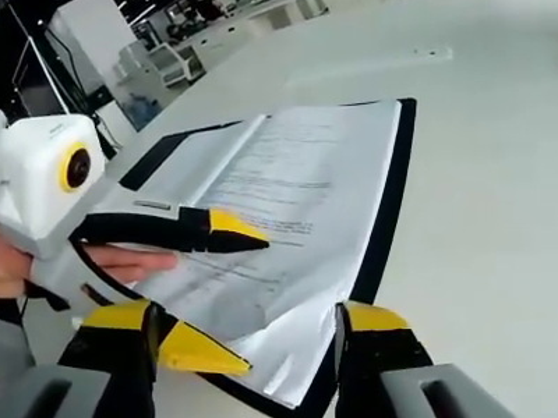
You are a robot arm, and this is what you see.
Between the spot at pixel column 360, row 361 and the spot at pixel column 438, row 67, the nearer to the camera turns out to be the spot at pixel column 360, row 361.
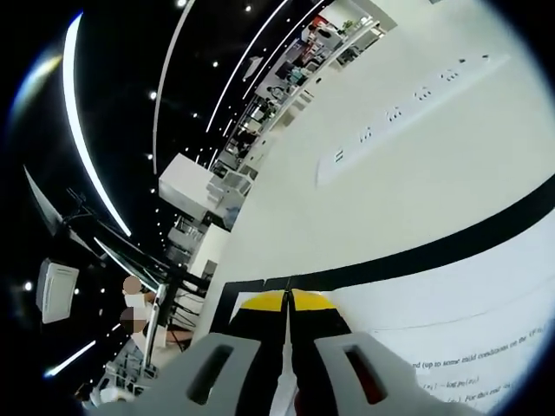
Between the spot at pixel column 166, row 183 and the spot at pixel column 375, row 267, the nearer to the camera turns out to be the spot at pixel column 375, row 267.
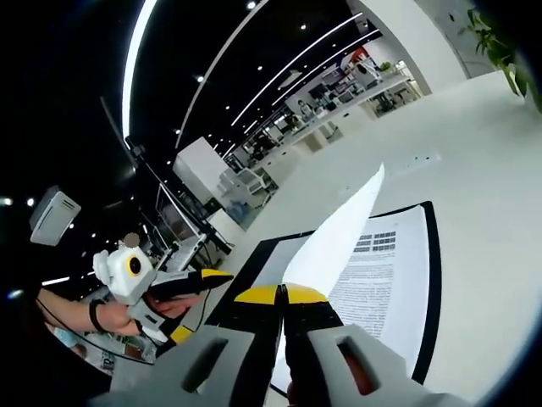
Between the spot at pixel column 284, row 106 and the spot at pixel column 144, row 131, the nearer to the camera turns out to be the spot at pixel column 144, row 131.
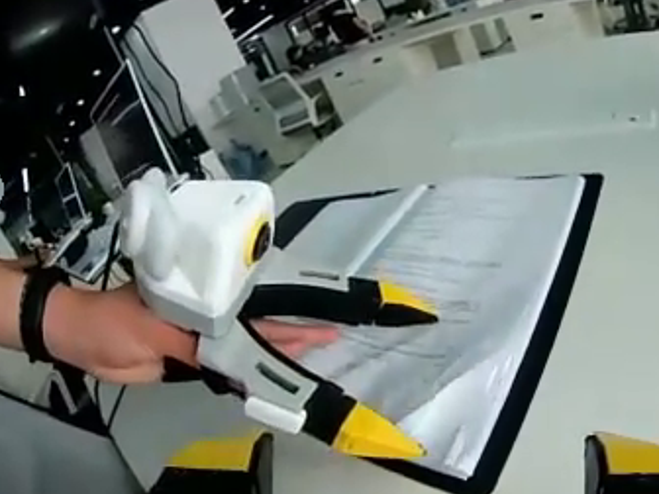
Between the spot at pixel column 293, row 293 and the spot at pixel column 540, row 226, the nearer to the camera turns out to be the spot at pixel column 293, row 293.
